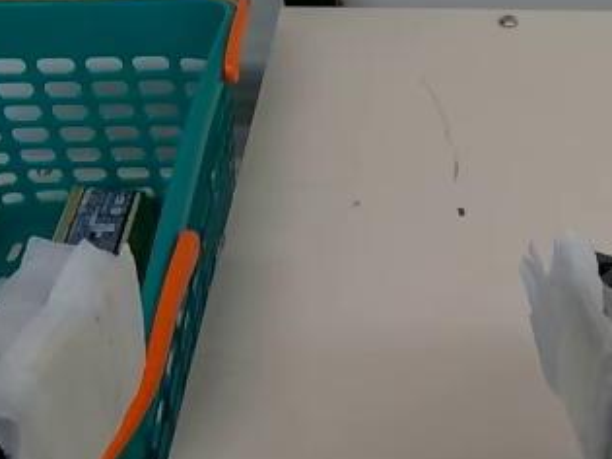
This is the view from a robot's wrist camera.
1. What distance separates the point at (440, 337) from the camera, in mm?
Approx. 363 millimeters.
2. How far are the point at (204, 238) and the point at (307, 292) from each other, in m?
Approx. 0.058 meters.
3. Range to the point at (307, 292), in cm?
Approx. 39.1 centimeters.
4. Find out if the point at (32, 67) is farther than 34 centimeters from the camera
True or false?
True.
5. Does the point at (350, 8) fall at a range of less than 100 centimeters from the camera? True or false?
True.
